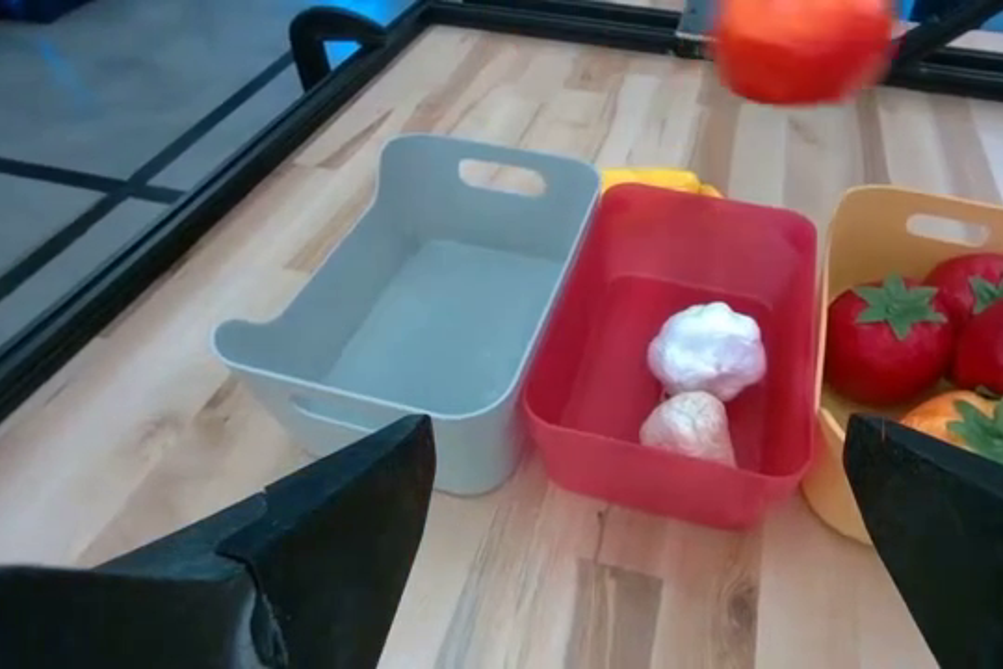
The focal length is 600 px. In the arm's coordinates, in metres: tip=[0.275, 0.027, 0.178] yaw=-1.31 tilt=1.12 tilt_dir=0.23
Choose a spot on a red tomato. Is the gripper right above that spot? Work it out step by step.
Red tomato: pixel (890, 331)
Where the gripper would land: below the picture
Error right in the picture ≈ 0.150 m
Error up in the picture ≈ 0.150 m
Picture right, in the arm's axes = (cos(yaw), sin(yaw)) = (cos(-1.31), sin(-1.31)) = (0.258, -0.966)
Picture up, in the arm's axes = (-sin(yaw), cos(yaw)) = (0.966, 0.258)
Move = error right × picture right + error up × picture up = 0.150 × (0.258, -0.966) + 0.150 × (0.966, 0.258) = (0.184, -0.106) m
New position = tip + move = (0.275, 0.027) + (0.184, -0.106) = (0.459, -0.079) m
Length of the move = √(0.184² + (-0.106)²) = 0.212 m
Lined up (within 0.02 m)? 0.212 ≥ 0.02, so no
